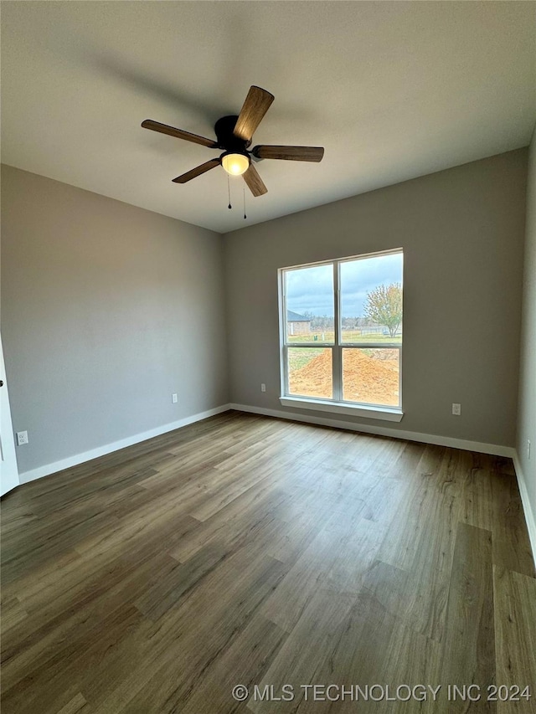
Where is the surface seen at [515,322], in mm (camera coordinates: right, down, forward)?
(2255, -313, 2555)

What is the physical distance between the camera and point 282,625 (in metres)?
1.23

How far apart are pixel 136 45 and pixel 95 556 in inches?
111

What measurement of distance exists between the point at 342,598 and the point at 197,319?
3566 millimetres

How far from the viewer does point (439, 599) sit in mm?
1320

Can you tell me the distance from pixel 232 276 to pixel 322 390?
226 centimetres

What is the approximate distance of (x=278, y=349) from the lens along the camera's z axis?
4.09m

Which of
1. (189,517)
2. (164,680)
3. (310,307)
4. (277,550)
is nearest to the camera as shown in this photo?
(164,680)

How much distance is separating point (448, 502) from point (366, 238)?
2720 mm

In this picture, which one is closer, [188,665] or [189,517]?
[188,665]

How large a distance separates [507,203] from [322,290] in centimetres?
193

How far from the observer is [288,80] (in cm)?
168

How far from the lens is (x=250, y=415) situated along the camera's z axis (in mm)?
4332

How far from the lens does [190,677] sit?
1.05 meters

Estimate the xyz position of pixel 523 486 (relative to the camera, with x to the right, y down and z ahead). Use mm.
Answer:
(1881, 954, 2061)

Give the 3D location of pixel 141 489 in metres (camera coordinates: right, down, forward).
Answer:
(-1.07, 1.12, 2.38)

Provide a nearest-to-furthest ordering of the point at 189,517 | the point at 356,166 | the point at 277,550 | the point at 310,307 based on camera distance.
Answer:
the point at 277,550 → the point at 189,517 → the point at 356,166 → the point at 310,307

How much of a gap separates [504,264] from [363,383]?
178 cm

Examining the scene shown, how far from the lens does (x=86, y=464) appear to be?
288cm

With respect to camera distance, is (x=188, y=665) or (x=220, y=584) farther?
(x=220, y=584)

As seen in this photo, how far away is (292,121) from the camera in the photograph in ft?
6.61

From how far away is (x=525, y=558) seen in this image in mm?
1529
